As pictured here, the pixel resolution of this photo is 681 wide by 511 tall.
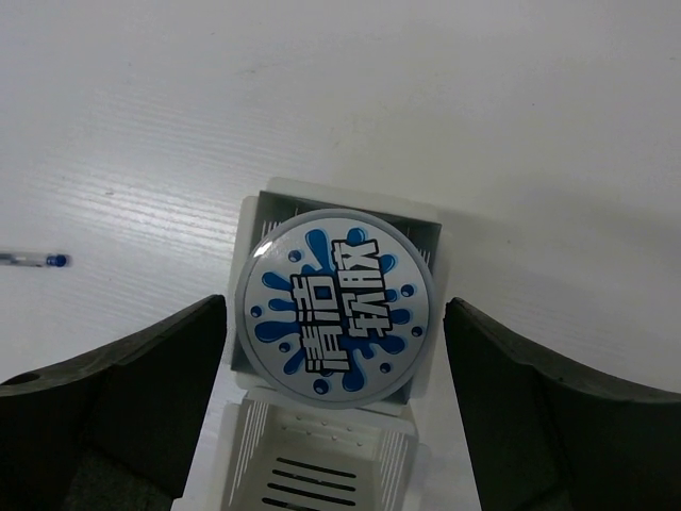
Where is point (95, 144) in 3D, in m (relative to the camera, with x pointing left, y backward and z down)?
(0.166, -0.270, -0.071)

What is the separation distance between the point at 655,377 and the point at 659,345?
0.070ft

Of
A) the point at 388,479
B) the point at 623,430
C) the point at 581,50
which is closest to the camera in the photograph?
the point at 623,430

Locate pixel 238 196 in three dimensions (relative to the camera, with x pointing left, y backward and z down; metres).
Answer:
(0.072, -0.270, -0.036)

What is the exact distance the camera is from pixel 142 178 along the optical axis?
0.27 meters

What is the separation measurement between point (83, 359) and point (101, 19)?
26.7cm

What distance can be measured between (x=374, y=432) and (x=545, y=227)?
0.17m

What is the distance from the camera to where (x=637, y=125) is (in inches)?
10.34

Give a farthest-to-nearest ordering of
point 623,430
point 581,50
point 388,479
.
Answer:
1. point 581,50
2. point 388,479
3. point 623,430

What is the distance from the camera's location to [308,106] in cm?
26.6

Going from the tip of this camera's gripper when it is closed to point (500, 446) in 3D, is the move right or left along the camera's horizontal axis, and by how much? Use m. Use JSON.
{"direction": "right", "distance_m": 0.040}

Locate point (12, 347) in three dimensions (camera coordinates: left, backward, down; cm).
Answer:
(22.8, -27.9, 6.4)

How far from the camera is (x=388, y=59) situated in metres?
0.26

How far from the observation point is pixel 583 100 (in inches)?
10.32

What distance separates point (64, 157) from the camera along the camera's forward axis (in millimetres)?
271

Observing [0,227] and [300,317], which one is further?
[0,227]

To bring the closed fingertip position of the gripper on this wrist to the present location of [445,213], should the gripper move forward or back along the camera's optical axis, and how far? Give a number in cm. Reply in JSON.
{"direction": "forward", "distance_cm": 11.9}

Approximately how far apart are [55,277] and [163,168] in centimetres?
10.3

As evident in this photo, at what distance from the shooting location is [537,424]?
0.245 ft

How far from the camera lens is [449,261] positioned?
0.884 ft

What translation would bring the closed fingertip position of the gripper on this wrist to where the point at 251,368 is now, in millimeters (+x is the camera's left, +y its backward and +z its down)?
(34, -20, 28)

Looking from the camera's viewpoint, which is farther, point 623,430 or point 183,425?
point 183,425

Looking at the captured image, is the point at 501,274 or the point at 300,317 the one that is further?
the point at 501,274

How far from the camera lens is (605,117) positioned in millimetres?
263

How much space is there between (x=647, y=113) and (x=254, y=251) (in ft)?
0.89

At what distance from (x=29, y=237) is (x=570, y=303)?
1.180 ft

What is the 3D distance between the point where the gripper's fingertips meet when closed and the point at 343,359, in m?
0.02
